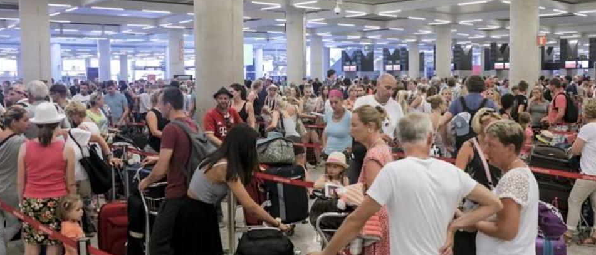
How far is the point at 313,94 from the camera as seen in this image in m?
16.1

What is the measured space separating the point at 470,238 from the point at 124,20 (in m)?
30.9

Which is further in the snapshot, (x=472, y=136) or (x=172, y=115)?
(x=472, y=136)

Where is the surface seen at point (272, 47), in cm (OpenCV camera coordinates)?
(-258, -834, 6545)

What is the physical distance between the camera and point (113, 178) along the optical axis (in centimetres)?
767

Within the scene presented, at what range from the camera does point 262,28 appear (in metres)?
39.1

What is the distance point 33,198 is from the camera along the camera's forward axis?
190 inches

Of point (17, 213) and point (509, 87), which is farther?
point (509, 87)

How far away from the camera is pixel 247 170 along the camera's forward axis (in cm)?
412

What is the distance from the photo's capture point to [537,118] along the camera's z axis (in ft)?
35.1

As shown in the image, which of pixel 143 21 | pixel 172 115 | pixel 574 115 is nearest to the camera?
pixel 172 115

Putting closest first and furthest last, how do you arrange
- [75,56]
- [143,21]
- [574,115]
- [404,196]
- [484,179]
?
[404,196], [484,179], [574,115], [143,21], [75,56]

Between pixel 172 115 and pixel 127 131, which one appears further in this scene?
pixel 127 131

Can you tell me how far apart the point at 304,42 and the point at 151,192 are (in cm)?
2038

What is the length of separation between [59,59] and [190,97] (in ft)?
144

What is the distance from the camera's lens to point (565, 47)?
35.8 metres

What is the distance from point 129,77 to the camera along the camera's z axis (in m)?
69.5

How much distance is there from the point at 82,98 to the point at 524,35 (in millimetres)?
12327

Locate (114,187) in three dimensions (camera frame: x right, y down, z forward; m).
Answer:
(-2.33, 0.77, 8.08)

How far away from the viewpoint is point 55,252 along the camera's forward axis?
473cm

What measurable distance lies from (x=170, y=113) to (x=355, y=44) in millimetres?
53015

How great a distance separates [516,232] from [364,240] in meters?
0.97

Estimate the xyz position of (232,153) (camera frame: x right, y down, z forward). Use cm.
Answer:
(-42, 17, 407)
